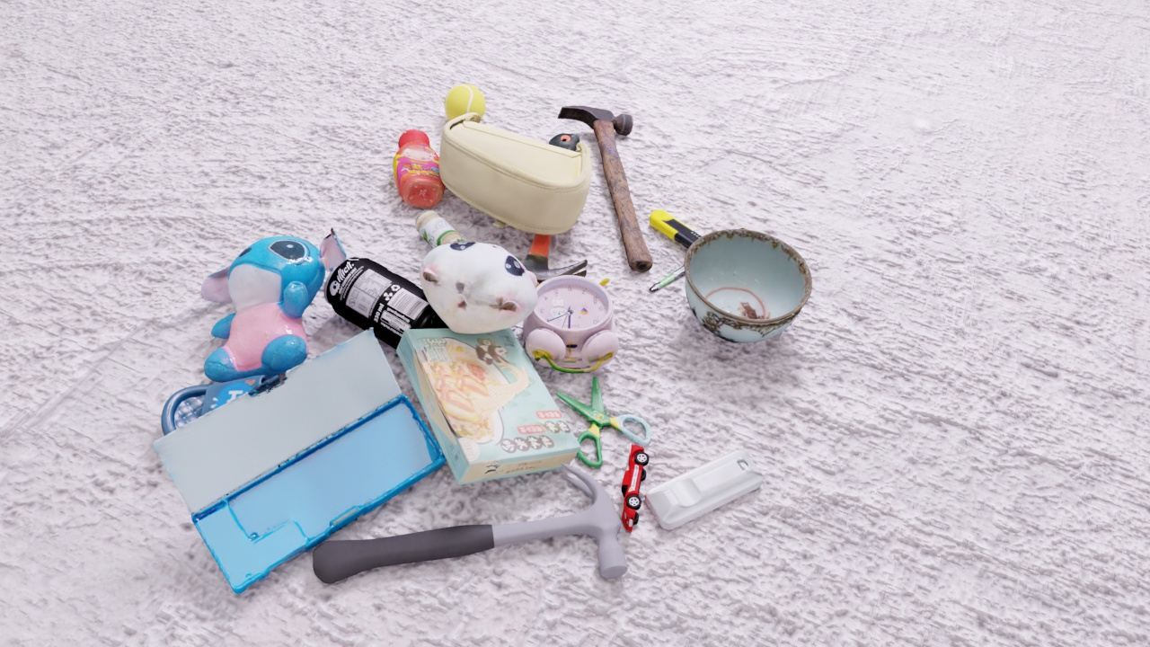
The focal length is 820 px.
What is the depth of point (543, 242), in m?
1.171
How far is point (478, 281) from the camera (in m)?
0.922
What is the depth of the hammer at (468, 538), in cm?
84.4
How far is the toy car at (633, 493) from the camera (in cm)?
88.7
